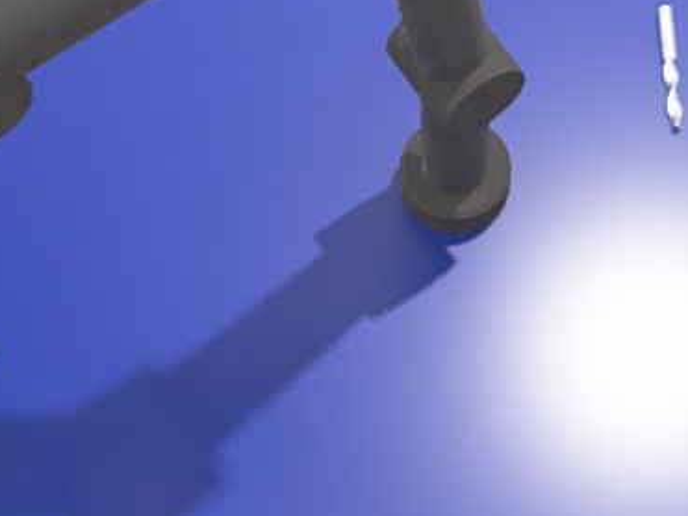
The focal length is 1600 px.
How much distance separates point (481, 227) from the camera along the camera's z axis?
3.728ft

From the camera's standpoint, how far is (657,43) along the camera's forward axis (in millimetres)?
1187

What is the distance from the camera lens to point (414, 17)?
0.876 m

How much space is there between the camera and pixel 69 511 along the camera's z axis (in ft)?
3.563

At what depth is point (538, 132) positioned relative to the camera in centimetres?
116.6

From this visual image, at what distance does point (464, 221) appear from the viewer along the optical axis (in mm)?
1117

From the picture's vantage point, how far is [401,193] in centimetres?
114.8
